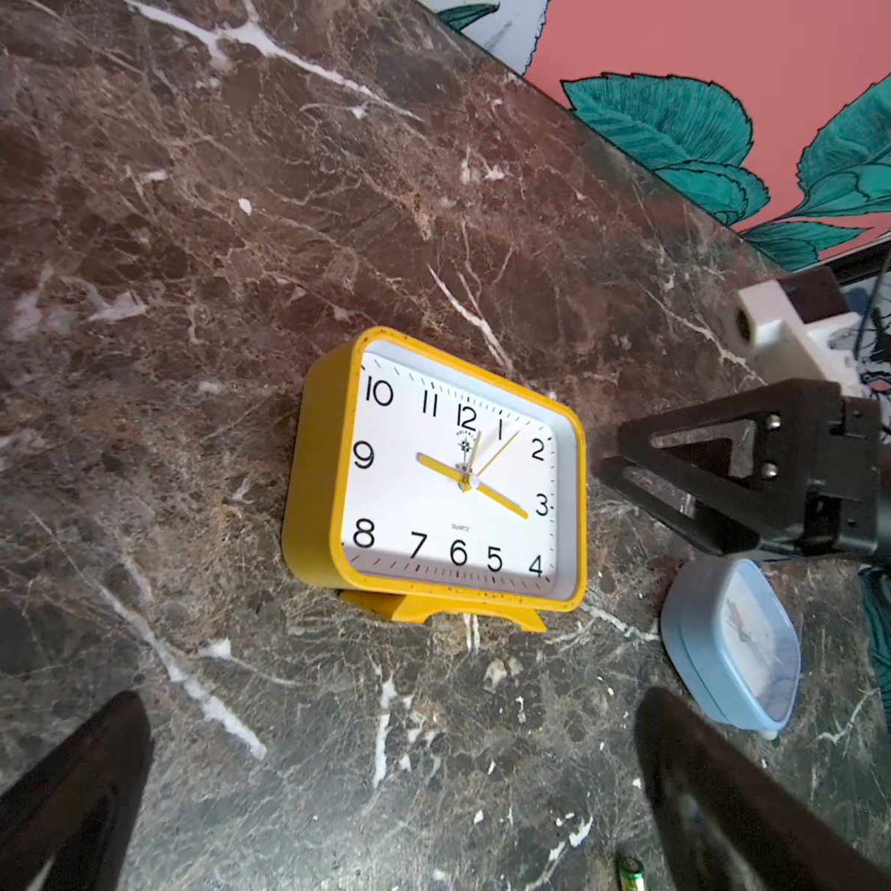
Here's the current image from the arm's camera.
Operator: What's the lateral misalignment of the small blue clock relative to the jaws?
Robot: 22.5 cm right
